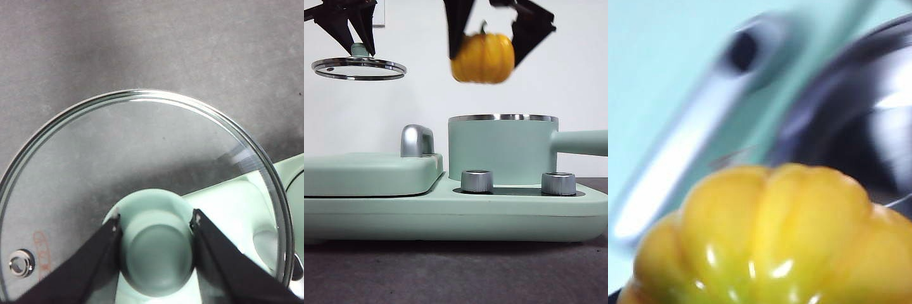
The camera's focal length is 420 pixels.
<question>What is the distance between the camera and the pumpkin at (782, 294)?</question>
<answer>0.079 m or so.</answer>
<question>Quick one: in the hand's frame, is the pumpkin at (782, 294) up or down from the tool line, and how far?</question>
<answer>Estimate: 0.026 m up.</answer>
